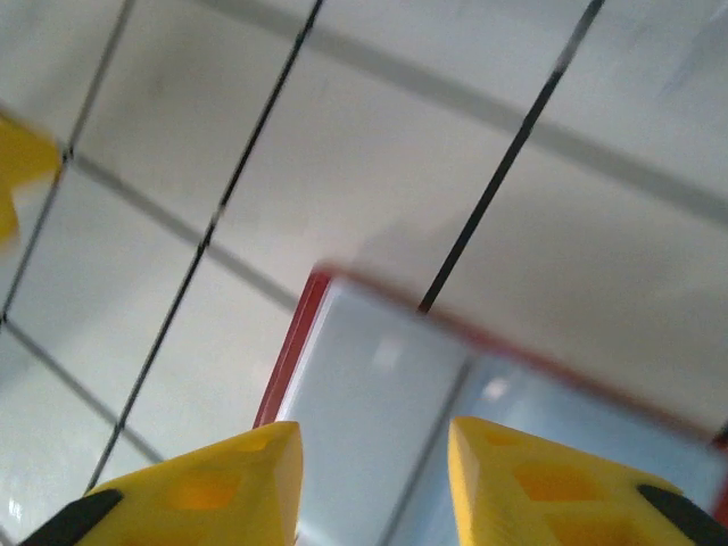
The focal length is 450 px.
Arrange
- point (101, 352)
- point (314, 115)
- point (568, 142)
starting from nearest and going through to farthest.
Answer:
point (568, 142) → point (314, 115) → point (101, 352)

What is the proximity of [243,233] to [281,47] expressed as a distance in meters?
0.080

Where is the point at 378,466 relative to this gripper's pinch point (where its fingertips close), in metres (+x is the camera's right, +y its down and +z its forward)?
(0.003, 0.033, 0.067)

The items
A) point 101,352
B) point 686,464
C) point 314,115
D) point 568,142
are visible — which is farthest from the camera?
point 101,352

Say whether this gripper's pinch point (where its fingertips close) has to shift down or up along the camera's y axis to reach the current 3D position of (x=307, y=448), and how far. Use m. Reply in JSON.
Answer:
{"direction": "down", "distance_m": 0.030}

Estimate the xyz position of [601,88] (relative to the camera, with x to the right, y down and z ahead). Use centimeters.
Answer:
(7.8, -6.2, 14.7)

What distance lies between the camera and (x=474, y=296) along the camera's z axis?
0.160 m

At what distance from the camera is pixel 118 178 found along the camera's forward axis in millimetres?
217

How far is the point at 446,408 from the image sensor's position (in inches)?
5.98

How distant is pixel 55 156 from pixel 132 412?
119mm

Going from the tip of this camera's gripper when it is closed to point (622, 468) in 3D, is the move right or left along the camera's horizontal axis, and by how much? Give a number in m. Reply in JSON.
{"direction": "right", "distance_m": 0.037}

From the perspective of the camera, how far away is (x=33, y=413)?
0.236m

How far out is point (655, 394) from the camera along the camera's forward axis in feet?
0.460

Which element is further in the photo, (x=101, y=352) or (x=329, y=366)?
(x=101, y=352)

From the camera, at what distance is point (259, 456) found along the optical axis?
2.93 inches

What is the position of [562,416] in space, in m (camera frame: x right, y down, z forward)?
(0.063, 0.044, 0.141)

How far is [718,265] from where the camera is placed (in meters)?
0.135

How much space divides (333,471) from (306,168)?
11.8 centimetres

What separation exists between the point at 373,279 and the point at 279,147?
0.227 ft

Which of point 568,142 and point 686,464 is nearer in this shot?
point 686,464

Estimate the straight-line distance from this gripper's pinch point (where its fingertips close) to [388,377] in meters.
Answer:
0.067

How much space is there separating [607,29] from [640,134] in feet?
0.120

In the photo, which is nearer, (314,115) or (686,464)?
(686,464)

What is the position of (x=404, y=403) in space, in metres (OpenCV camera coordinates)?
(0.014, 0.044, 0.157)

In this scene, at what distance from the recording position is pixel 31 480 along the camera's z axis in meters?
0.235

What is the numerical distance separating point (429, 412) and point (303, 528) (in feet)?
0.227

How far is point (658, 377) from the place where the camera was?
14.0 centimetres
